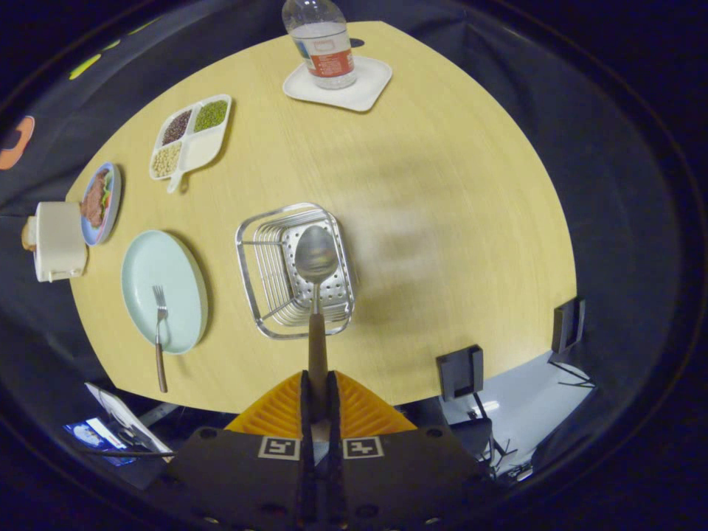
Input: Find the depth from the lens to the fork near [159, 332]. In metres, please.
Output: approximately 0.272 m
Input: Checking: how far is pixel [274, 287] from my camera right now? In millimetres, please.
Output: approximately 259 mm
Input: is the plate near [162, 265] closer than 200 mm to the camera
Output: no
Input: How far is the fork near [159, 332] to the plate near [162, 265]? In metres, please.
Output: approximately 0.129 m
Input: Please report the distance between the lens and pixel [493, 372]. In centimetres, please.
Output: approximately 24.4 cm
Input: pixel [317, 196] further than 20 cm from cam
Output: yes
